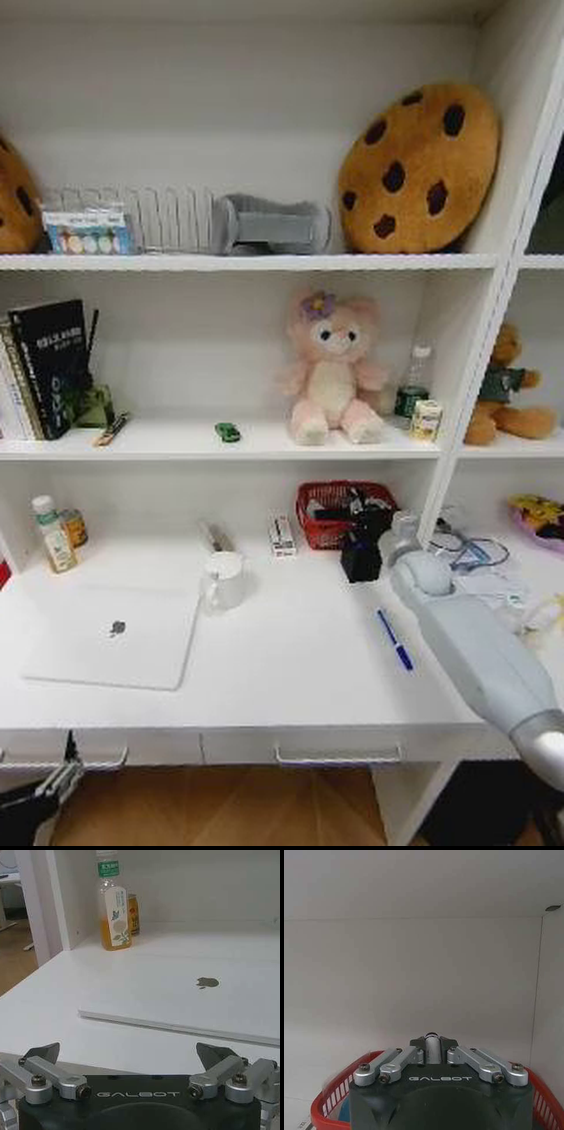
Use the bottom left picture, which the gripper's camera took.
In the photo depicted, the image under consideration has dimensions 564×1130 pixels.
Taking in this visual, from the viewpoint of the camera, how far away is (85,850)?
686 millimetres

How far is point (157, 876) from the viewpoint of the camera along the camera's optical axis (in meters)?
0.76

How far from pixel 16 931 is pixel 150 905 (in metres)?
3.54

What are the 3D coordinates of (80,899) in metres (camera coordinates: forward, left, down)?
(0.673, 0.137, -0.209)

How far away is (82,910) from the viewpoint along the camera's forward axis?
0.69 metres

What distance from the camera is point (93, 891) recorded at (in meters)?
0.74

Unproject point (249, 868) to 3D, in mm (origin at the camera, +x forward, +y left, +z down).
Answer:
(707, -253, -281)

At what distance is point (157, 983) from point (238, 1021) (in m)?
0.14

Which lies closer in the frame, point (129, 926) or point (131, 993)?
point (131, 993)

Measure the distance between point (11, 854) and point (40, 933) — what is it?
3.44 meters

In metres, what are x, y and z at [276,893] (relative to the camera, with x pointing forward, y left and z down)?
(0.719, -0.316, -0.224)

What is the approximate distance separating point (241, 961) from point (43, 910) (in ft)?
2.08

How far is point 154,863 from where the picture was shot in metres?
0.75

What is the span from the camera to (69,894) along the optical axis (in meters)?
0.62

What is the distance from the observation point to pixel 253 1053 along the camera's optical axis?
1.010ft

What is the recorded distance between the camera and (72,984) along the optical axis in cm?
48.3

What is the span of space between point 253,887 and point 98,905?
379mm

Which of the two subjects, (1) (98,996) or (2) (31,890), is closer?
(1) (98,996)

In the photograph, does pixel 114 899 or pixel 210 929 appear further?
pixel 210 929

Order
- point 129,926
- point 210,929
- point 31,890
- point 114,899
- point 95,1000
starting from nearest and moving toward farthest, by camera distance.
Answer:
point 95,1000 → point 114,899 → point 129,926 → point 210,929 → point 31,890

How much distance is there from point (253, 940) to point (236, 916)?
16.2 cm

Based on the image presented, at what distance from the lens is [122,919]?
0.60 metres

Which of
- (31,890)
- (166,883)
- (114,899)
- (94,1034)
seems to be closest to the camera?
(94,1034)
